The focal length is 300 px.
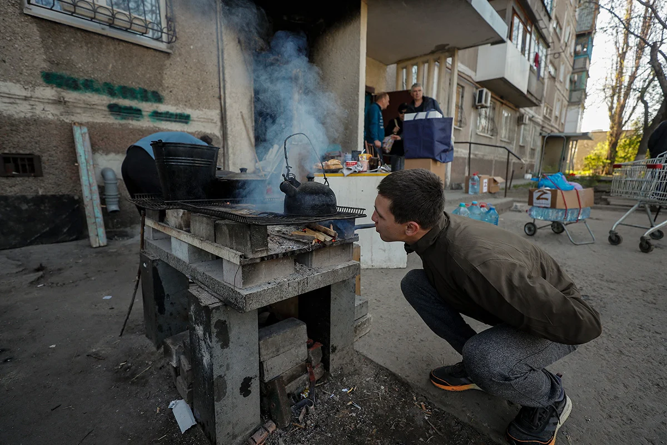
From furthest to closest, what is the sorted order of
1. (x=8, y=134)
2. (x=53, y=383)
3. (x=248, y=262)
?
(x=8, y=134)
(x=53, y=383)
(x=248, y=262)

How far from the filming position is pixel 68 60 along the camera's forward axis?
4199 millimetres

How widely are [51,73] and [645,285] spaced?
7.90 m

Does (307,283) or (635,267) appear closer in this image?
(307,283)

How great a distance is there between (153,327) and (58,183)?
3594 mm

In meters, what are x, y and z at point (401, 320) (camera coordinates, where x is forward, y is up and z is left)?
(2.64, -0.87, -0.60)

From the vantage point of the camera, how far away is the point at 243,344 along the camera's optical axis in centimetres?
145

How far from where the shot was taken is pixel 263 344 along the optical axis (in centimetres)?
158

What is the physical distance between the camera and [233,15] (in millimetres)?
5539

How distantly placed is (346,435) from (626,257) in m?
5.06

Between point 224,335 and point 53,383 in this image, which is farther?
point 53,383

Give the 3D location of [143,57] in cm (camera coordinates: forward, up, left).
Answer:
(477, 264, 305)

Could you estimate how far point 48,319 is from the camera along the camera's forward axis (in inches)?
102

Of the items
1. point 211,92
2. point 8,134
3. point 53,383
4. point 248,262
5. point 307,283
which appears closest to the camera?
point 248,262

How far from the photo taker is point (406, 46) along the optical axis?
6.84m

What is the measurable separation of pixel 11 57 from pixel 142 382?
4.68 meters

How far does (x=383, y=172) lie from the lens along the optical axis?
3.63 metres

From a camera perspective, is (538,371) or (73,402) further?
(73,402)

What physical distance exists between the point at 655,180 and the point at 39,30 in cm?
902

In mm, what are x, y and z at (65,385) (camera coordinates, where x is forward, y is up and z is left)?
(1894, -1036, 1708)

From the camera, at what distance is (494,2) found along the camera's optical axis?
10.7 m

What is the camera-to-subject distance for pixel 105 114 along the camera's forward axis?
4.55 m

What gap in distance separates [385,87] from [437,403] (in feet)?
26.7
